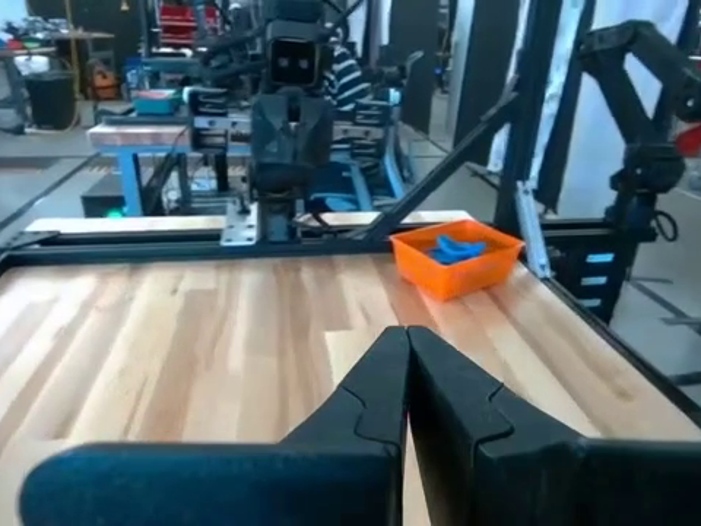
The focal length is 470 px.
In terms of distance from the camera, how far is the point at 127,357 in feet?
1.58

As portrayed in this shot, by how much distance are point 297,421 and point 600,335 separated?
0.36 metres

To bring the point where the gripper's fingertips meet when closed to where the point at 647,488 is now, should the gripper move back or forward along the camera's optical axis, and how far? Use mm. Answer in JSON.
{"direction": "back", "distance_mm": 74}

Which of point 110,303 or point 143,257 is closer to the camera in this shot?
point 110,303

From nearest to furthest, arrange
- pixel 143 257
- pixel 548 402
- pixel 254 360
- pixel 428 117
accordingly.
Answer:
pixel 548 402 < pixel 254 360 < pixel 143 257 < pixel 428 117

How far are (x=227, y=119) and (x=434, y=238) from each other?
0.35 metres

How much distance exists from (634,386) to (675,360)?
1771 mm

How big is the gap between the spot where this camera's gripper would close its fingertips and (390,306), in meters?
0.48

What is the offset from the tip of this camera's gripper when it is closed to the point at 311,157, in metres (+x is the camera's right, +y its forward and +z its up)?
(-0.047, 0.302, 0.111)

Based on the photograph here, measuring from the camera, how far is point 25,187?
12.287 ft

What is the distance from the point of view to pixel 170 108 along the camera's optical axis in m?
1.85

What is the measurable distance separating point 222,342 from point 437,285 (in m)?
0.26

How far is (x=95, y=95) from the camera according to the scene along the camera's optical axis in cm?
508.1

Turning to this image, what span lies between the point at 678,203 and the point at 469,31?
216.8 cm

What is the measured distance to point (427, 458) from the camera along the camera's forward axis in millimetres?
83

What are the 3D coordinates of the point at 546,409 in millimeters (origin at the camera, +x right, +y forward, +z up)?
(179, 422, -134)

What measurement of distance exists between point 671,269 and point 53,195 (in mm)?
4184

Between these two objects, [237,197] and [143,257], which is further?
[237,197]

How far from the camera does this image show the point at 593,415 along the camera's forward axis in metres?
0.41

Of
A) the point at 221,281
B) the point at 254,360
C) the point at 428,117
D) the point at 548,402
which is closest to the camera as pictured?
the point at 548,402

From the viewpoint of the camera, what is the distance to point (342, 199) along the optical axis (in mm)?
2190

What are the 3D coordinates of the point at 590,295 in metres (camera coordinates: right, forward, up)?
(0.418, 0.804, -0.057)

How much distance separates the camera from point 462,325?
0.55 m

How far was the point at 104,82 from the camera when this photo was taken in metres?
5.07

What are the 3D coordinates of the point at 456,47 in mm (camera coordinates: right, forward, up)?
(908, 4014, 1842)

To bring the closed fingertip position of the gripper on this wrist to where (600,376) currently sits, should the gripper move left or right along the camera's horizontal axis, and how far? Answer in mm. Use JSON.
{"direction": "right", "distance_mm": 240}

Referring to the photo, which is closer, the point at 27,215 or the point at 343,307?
the point at 343,307
